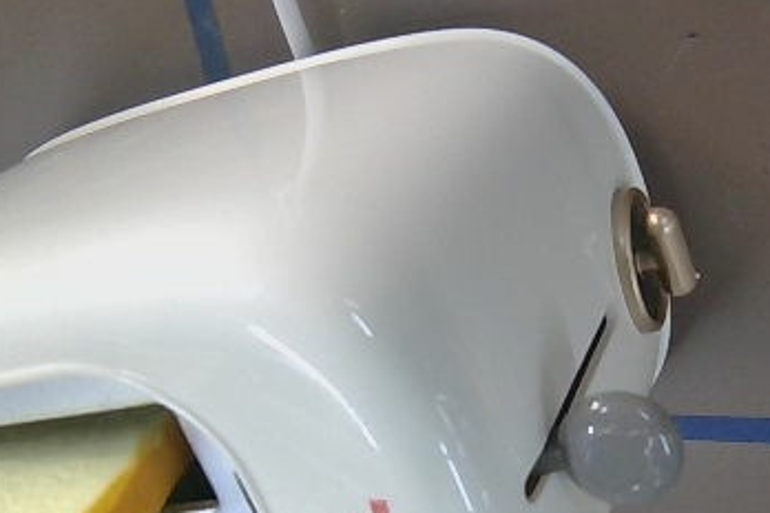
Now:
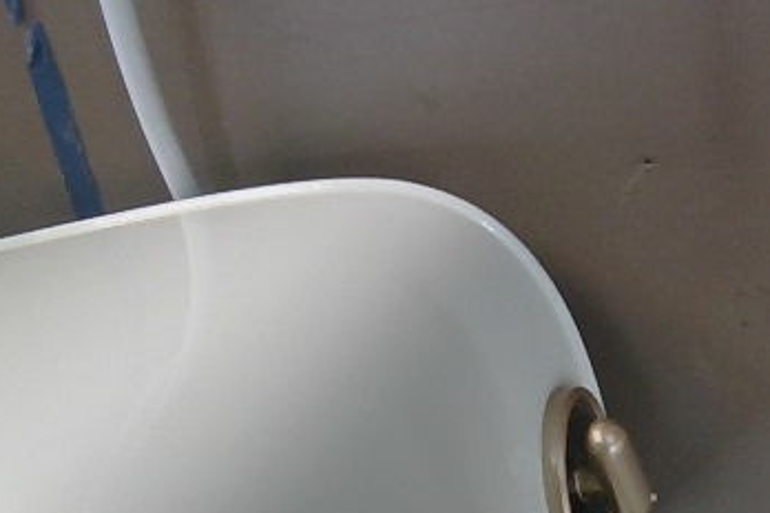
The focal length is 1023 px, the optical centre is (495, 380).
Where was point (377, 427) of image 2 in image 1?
[502, 213]
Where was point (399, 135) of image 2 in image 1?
[488, 18]
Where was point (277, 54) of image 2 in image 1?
out of view
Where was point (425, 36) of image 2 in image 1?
out of view
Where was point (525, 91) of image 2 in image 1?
out of view
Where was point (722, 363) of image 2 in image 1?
[746, 205]
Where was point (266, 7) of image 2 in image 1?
out of view
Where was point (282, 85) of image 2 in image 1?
out of view
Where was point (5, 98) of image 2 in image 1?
out of view
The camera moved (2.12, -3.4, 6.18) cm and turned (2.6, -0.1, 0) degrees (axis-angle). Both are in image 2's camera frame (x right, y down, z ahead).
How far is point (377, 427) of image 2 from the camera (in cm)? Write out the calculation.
In image 1: (502, 213)
Lens distortion: small
With the camera's turn undone = (502, 213) rotated by (-2.6, 0.1, 0) degrees = (504, 260)
Parallax in y = 260 − 427 = -167 px
Pixels from centre = 260 − 380 = -120 px
Depth = (focal length × move down − pixels from centre × move ahead) / parallax = (1023 × (-3.4) − (-120) × 6.18) / (-167) = (-3478.2 − (-741.6)) / (-167) = -2736.6 / (-167) = 16.4 cm
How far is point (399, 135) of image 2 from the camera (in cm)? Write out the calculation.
In image 1: (488, 18)
Lens distortion: small
With the camera's turn undone = (488, 18) rotated by (-2.6, 0.1, 0) degrees = (490, 69)
Parallax in x = 490 − 399 = 91 px
Pixels from centre = 490 − 495 = -5 px
Depth = (focal length × move right − pixels from centre × move ahead) / parallax = (1023 × 2.12 − (-5) × 6.18) / 91 = (2168.76 − (-30.9)) / 91 = 2199.66 / 91 = 24.2 cm
